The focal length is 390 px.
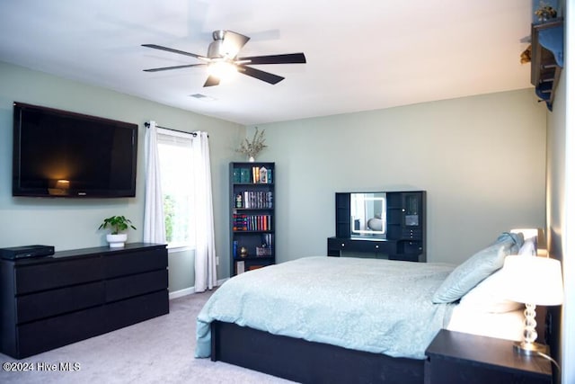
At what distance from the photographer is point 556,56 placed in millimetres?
1830

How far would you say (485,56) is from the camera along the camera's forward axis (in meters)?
3.62

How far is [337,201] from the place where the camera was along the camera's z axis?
570 centimetres

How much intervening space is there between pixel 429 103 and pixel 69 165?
4392 millimetres

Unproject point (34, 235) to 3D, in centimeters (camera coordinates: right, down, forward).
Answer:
(-251, 43, 392)

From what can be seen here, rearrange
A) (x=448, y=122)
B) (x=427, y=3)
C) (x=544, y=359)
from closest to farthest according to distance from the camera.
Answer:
(x=544, y=359)
(x=427, y=3)
(x=448, y=122)

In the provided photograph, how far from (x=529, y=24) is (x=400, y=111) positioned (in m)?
2.50

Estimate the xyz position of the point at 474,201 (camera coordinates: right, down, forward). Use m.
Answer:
(2.33, 0.12, 4.91)

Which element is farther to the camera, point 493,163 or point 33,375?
point 493,163

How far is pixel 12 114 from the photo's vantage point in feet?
12.3

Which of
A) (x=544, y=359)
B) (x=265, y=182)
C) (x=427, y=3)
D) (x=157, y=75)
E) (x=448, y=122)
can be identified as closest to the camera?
(x=544, y=359)

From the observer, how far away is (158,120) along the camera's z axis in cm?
525

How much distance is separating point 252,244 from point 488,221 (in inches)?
136

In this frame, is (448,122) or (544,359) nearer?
(544,359)

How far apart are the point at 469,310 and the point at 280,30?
7.71ft

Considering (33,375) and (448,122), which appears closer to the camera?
(33,375)

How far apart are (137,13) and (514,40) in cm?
298

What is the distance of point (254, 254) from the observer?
6293 mm

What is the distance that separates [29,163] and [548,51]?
4206mm

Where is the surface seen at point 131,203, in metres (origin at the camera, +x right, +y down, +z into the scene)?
(-1.93, 0.14, 4.88)

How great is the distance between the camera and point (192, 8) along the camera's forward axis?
2.71 metres

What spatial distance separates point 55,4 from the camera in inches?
104

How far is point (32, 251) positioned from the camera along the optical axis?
3.50 m
